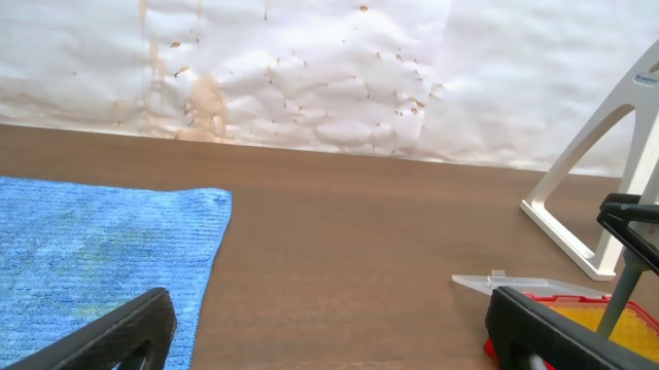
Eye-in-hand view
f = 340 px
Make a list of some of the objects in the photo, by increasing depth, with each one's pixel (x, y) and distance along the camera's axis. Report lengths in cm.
1. black handled tool: [617, 211], 22.0 cm
2. blue cloth: [71, 255], 32.2 cm
3. white plastic stand: [637, 90], 37.2 cm

